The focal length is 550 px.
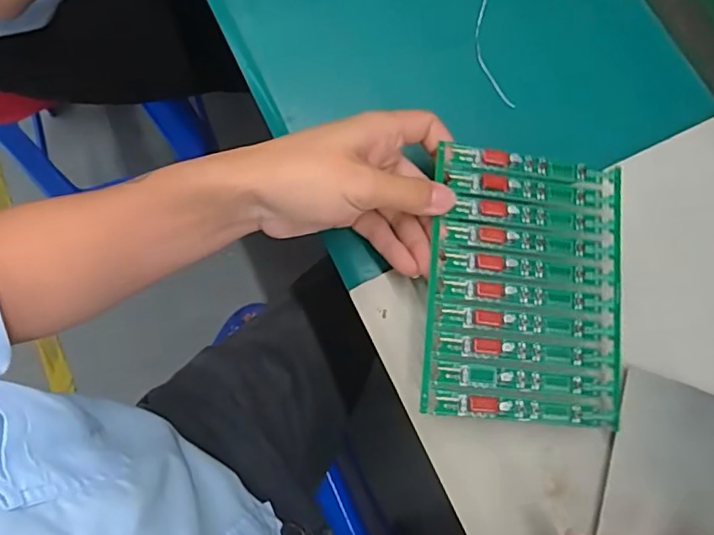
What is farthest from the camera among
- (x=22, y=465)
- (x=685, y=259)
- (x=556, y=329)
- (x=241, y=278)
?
(x=241, y=278)

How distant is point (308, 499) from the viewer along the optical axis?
52.8cm

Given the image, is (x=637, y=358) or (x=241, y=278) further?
(x=241, y=278)

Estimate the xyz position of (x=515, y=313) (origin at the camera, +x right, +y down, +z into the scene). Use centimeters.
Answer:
(9.5, 2.7, 32.9)

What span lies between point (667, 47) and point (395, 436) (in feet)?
2.418

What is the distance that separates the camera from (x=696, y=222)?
0.372m

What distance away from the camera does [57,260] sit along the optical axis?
1.114 feet

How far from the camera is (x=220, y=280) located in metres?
1.119

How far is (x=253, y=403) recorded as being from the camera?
1.771ft

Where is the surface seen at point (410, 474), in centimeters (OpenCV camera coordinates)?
(9.2, 35.6, 95.2)

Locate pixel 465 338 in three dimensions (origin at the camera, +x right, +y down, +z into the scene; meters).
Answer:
(0.064, 0.042, 0.324)

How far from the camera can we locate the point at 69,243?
33.7 cm

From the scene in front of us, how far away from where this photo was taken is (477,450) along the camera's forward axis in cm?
34.4

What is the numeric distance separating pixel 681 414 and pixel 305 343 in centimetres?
37.0

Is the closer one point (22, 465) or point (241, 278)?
point (22, 465)

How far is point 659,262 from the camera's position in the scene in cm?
36.9

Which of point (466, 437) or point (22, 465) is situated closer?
point (22, 465)

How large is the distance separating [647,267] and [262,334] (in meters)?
0.391

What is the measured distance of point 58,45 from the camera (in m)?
0.673

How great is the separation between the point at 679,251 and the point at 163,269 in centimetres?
34.3

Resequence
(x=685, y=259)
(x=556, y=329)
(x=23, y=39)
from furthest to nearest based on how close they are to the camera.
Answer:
(x=23, y=39)
(x=685, y=259)
(x=556, y=329)

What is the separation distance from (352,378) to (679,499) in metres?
0.406

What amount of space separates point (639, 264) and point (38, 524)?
377mm
